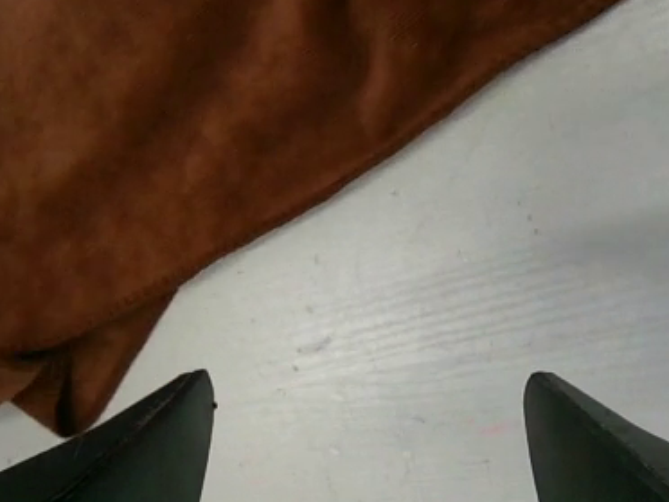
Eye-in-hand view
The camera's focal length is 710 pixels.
Q1. Depth-wise, point (x=511, y=501) or point (x=191, y=348): which comes first?
A1. Closer: point (x=511, y=501)

Q2. Work out how far point (x=567, y=128) is from the camera's viewpoint.
A2. Roughly 0.203 metres.

Q3. Is it point (x=369, y=8) or point (x=626, y=479) that's closer to the camera?
A3. Pretty sure it's point (x=626, y=479).

